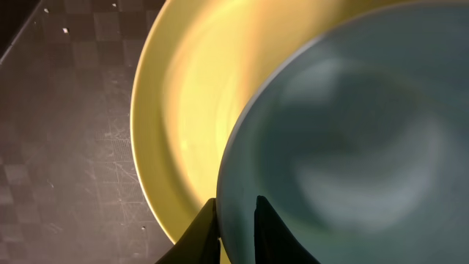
The gripper backs away from the blue bowl @ [347, 147] by moving to the left.
With respect to the yellow plate @ [220, 41], the blue bowl @ [347, 147] is positioned to the right in the frame.
The way the yellow plate @ [220, 41] must go, vertically in the frame, to land at the blue bowl @ [347, 147] is down.
